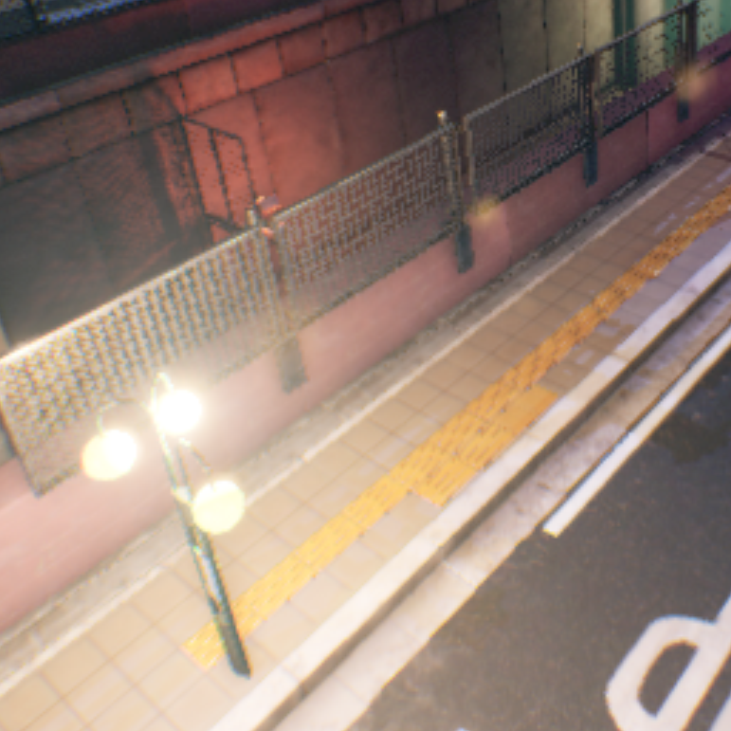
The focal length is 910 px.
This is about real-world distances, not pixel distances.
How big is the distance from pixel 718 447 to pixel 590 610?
203 cm

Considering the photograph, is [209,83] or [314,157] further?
[314,157]

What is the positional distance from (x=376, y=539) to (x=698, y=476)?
2813mm

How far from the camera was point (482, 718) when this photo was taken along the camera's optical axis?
6.94 meters

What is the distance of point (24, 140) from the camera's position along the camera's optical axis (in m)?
17.5

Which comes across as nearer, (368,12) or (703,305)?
(703,305)

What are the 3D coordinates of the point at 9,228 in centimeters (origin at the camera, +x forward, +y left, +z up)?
(1810, 619, 265)

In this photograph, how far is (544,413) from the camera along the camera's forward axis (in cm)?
877

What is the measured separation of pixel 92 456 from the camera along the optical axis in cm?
622

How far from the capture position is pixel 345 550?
805 cm

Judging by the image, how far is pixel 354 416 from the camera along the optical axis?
9.28 metres

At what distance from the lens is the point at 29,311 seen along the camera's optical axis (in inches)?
752

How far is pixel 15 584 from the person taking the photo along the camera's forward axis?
8023mm

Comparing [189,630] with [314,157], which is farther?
[314,157]

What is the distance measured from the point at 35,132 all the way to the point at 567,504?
521 inches

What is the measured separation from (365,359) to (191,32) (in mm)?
11829

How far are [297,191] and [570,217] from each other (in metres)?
11.8

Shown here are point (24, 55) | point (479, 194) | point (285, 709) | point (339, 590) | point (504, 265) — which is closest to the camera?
point (285, 709)

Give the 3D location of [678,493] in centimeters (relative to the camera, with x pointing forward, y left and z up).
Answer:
(799, -274, -111)

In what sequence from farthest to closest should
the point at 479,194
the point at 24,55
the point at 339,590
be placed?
the point at 24,55, the point at 479,194, the point at 339,590

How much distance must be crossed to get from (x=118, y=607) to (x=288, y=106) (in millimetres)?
14787

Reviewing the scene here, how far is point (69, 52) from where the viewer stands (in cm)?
1745

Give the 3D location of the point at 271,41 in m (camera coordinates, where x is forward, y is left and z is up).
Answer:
(19.76, 2.05, 7.06)
